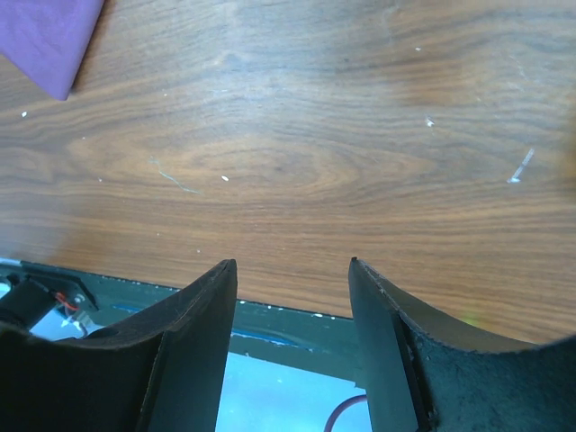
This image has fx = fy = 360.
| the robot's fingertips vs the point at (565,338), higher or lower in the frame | Higher |
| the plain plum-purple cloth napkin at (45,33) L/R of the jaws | Left |
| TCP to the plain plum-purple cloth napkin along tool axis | 198 mm |
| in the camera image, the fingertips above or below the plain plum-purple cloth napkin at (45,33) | Below |
